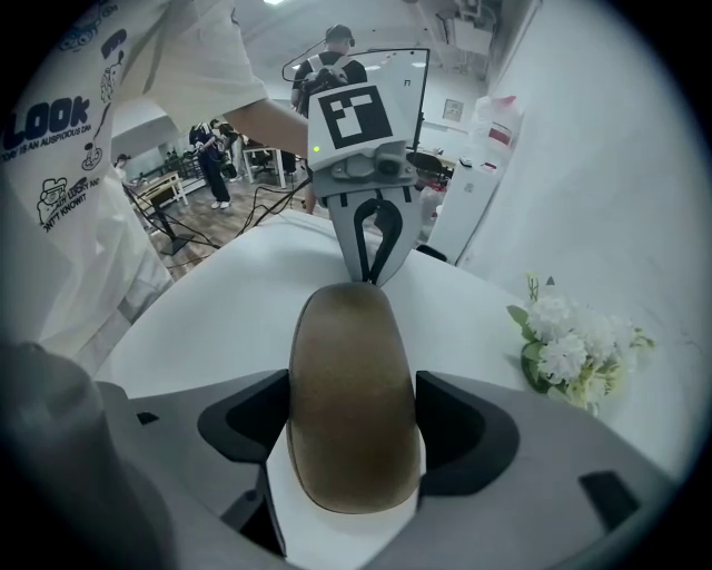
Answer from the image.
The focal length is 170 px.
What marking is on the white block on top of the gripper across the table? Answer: A black and white square marker
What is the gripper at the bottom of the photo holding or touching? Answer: It is gripping a brown, elongated object with rounded ends between its black-padded jaws.
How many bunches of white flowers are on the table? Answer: There is one bunch of white flowers.
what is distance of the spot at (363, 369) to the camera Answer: About 9.4 cm.
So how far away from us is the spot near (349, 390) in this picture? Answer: About 8.8 cm.
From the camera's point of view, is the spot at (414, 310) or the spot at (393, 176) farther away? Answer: The spot at (414, 310).
